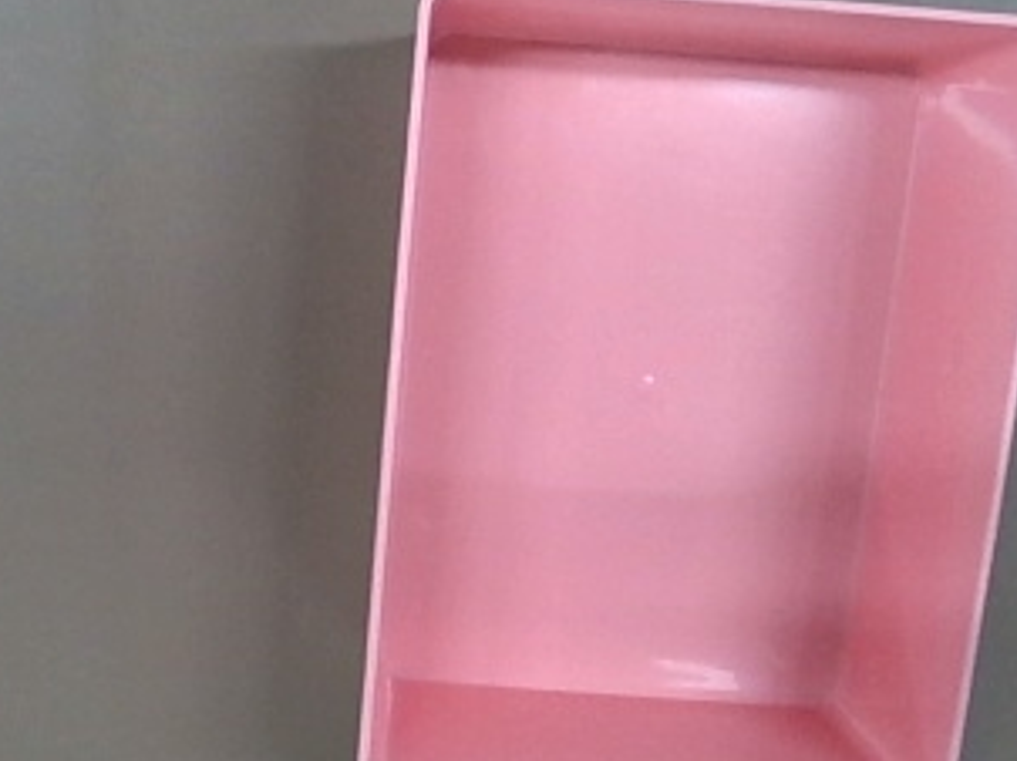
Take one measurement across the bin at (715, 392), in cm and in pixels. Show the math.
Actual size ≈ 25.4 cm
Opposite edges: (389, 380), (1010, 431)
Apparent size = √((1010 - 389)² + (431 - 380)²) = 623 px
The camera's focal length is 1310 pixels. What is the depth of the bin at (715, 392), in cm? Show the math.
Distance from the camera = focal length × actual size / apparent size = 1310 × 25.4 / 623 = 53.4 cm
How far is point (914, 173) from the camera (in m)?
0.575
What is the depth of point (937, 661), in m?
0.534
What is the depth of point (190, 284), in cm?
59.0
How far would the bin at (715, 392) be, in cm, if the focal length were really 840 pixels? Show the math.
Distance from the camera = focal length × actual size / apparent size = 840 × 25.4 / 623 = 34.2 cm
